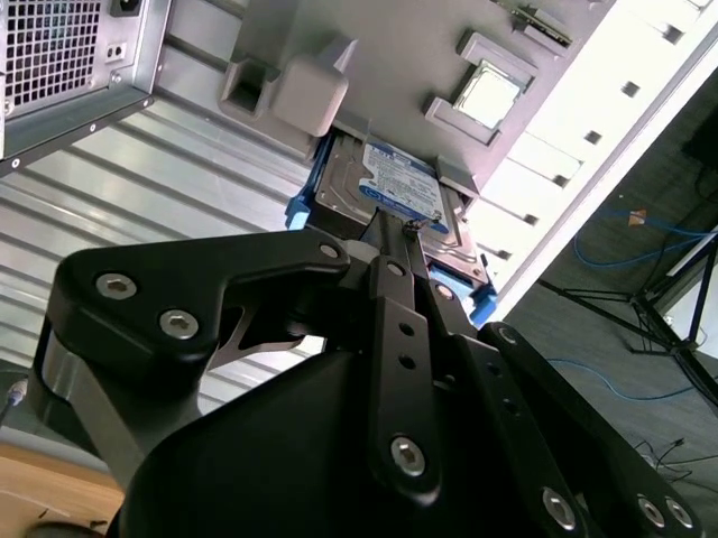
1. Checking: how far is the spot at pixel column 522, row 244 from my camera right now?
39.2 centimetres from the camera.
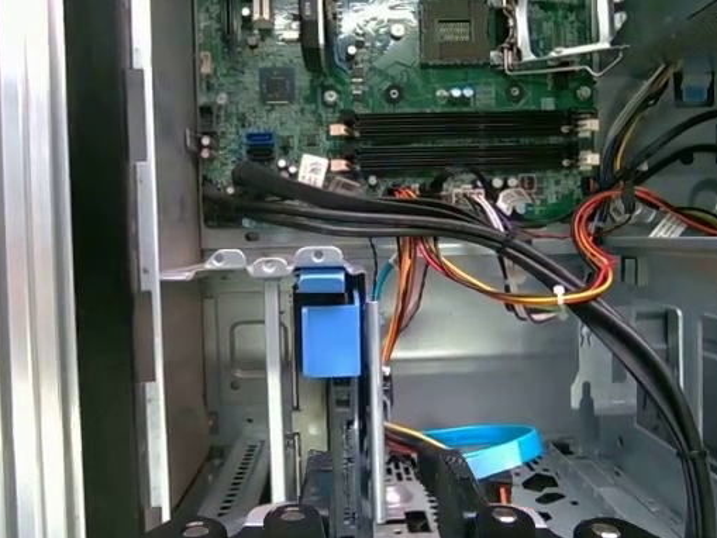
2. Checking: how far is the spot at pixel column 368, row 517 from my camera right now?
22.2 centimetres from the camera.
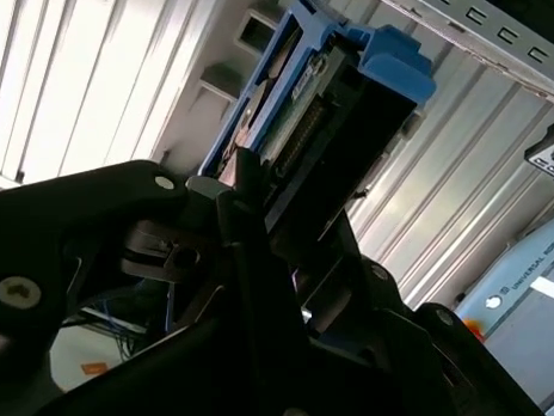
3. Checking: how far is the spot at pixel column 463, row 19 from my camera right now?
26.9 centimetres from the camera.
